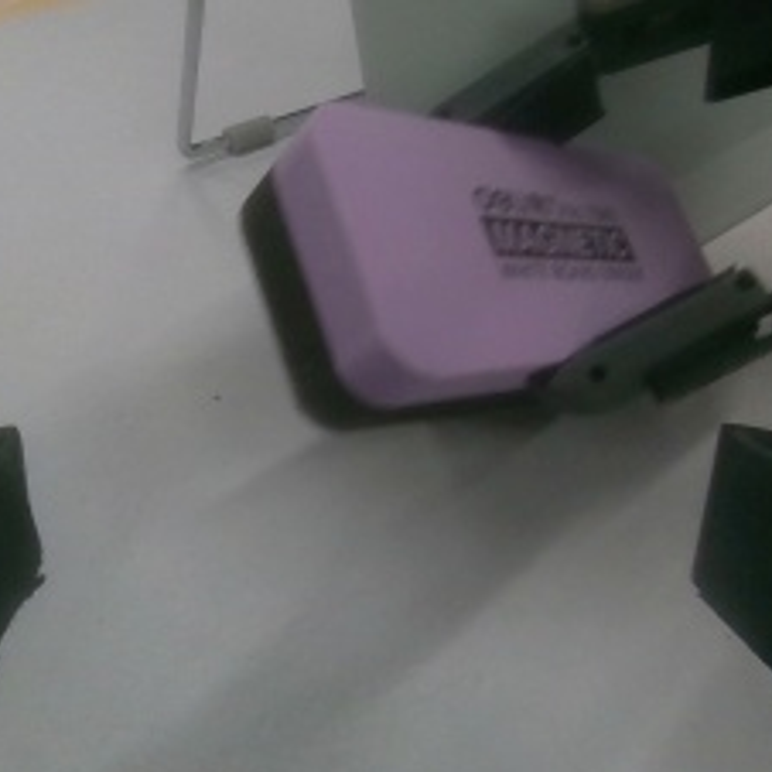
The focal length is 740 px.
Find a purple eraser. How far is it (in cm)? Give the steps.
Pixel: (483, 244)
Edges: (433, 122), (542, 369)
Span in pixels = √((542 - 433)² + (369 - 122)²) = 270 px
Physical span ≈ 5.0 cm
Depth = focal length × physical span / span in pixels = 740 × 5.0 / 270 = 13.7 cm
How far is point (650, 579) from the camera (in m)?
0.157
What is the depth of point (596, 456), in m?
0.180
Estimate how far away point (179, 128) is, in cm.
26.4
